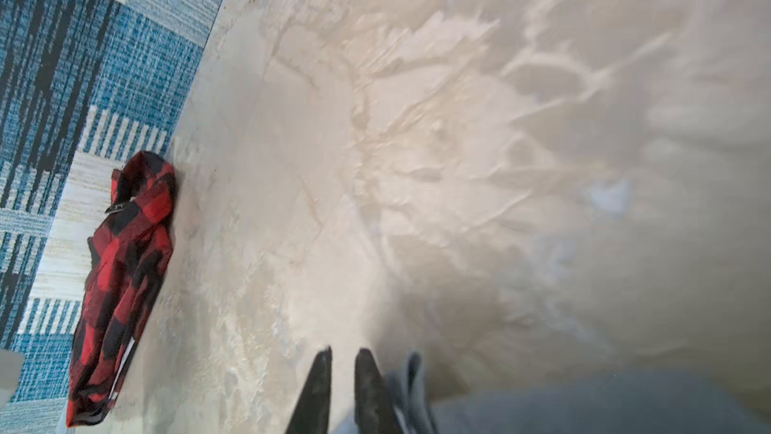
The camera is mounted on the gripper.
Work out how far left or right the plaid shirt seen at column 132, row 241 is from the claw. Answer: The TCP must translate sideways to align with the plaid shirt, by 206 mm left.
Along the gripper's pointing direction, how far is the fingertip plane from the plaid shirt? Answer: For the fingertips to be even with the plaid shirt, the arm must advance 200 mm.
